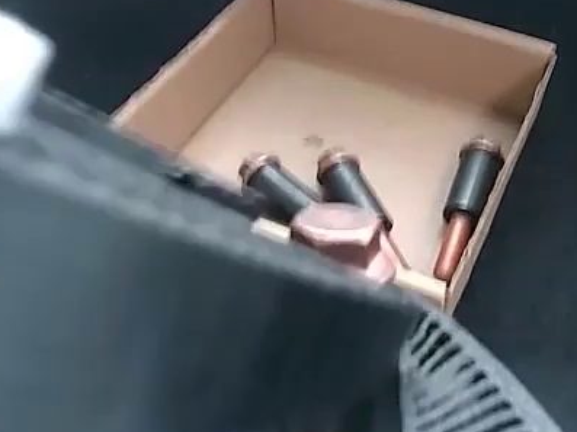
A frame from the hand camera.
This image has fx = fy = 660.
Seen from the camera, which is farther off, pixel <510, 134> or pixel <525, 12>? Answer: pixel <525, 12>
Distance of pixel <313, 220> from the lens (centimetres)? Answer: 11.7
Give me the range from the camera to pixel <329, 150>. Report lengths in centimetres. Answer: 29.5
